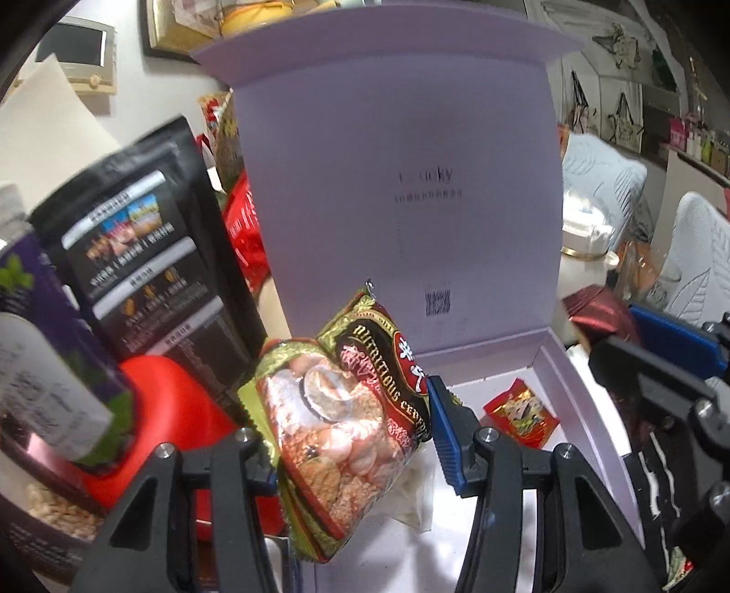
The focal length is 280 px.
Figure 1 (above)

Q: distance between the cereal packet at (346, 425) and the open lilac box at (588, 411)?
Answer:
20.8 cm
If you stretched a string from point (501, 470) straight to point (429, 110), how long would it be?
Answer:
18.2 cm
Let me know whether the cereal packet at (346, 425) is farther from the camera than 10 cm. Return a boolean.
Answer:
False
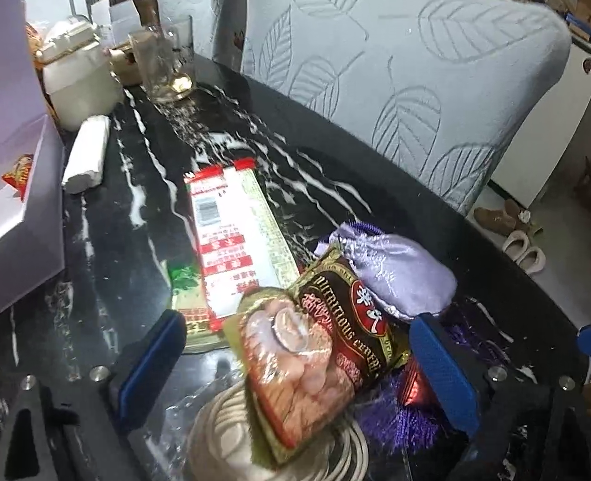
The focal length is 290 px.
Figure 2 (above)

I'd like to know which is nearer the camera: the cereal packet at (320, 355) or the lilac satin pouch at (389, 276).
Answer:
The cereal packet
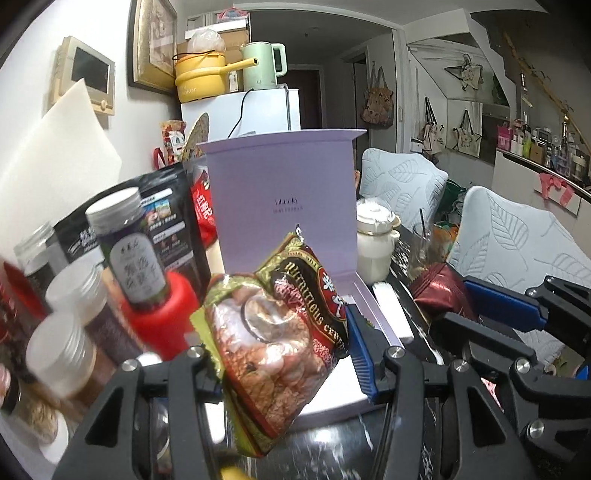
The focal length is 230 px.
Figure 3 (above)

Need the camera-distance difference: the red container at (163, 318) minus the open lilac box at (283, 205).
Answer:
-14.1 cm
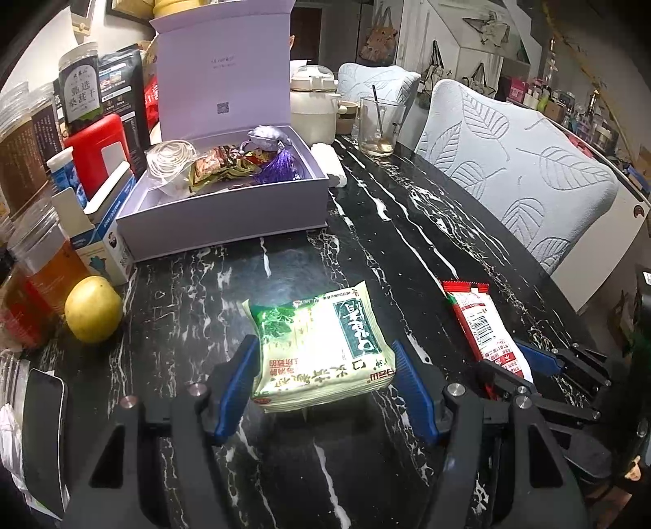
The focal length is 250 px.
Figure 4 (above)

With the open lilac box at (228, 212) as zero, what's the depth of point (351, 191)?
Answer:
10.8 cm
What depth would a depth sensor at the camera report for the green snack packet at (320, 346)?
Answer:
11.5 cm
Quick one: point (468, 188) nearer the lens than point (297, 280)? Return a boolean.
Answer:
False
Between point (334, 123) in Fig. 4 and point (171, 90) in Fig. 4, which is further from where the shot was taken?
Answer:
Point (334, 123) in Fig. 4
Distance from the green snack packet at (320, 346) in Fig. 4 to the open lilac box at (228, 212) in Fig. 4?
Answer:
16.7 cm
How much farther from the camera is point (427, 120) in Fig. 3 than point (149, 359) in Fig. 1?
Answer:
154.2 cm
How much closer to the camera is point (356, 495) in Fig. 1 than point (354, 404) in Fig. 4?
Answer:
8.4 cm
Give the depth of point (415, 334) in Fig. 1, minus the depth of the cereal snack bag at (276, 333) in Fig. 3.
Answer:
13.8 cm
